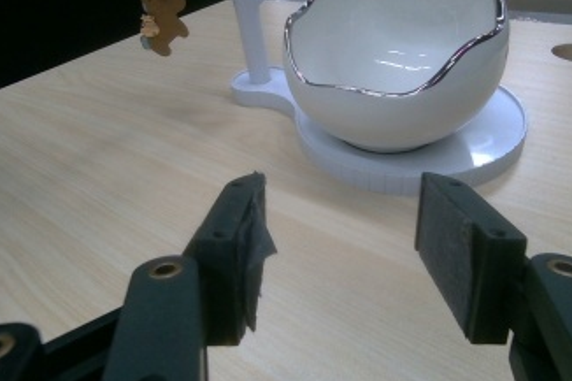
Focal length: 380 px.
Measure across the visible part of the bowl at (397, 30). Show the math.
Physical span: about 12.4 cm
Opposite edges: (283, 59), (506, 59)
Span in the image = 506 - 283 = 223 px
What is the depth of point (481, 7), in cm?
22.4
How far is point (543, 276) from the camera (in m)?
0.064
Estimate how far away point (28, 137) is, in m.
0.344
